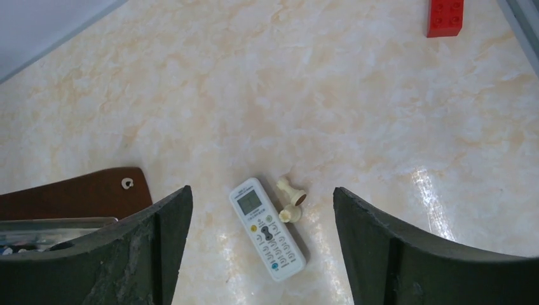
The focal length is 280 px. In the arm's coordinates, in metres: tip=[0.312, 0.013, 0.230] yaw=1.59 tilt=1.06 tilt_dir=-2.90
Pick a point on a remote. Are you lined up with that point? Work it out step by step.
Remote: at (281, 255)
Going straight down, the gripper lands at: (325, 194)
Gap right in the picture ≈ -0.053 m
Gap up in the picture ≈ -0.076 m
Picture right, in the arm's axes = (cos(yaw), sin(yaw)) = (cos(1.59), sin(1.59)) = (-0.019, 1.000)
Picture up, in the arm's axes = (-sin(yaw), cos(yaw)) = (-1.000, -0.019)
Move = gap right × picture right + gap up × picture up = -0.053 × (-0.019, 1.000) + (-0.076) × (-1.000, -0.019) = (0.077, -0.052) m
New position = tip + move = (0.312, 0.013) + (0.077, -0.052) = (0.389, -0.039) m
Distance to move = √(0.077² + (-0.052)²) = 0.093 m
Lined up (within 0.02 m)? 0.093 ≥ 0.02, so no
